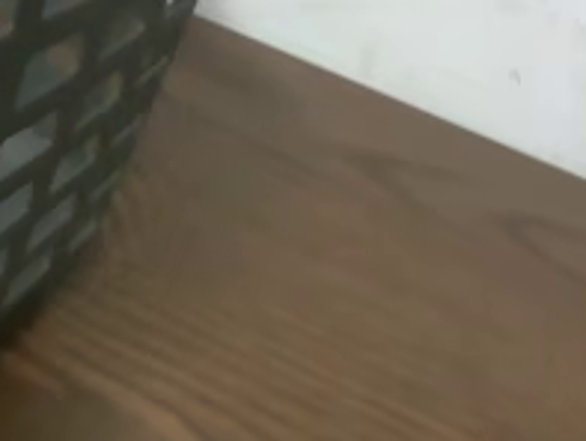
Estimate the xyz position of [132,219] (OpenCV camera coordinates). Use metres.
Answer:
(-0.071, -0.001, 0.422)

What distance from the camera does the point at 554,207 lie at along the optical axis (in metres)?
0.570

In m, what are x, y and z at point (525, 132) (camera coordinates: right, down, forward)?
(0.146, -0.056, 0.617)

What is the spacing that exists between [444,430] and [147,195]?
16.7 centimetres

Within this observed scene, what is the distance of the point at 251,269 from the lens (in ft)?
1.381

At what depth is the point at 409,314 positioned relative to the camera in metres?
0.435

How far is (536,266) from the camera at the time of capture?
0.508 meters

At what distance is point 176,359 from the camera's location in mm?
361

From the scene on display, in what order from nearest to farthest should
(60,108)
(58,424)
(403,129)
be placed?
1. (60,108)
2. (58,424)
3. (403,129)

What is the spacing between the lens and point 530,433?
399 millimetres

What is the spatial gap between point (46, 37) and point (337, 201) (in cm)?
30.0

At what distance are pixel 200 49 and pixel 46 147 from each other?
0.354 meters

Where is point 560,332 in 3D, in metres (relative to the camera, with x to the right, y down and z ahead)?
(0.126, 0.052, 0.466)

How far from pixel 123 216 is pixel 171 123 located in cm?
9.2

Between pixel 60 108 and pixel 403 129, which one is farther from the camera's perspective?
pixel 403 129

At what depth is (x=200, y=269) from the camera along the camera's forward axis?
0.408 m

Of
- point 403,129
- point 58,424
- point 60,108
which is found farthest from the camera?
point 403,129

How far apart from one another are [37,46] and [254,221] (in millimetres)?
256

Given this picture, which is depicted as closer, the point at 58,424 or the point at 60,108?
the point at 60,108

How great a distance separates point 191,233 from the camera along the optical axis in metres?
0.429

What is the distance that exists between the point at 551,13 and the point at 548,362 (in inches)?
9.20

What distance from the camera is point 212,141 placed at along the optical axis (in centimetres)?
49.9
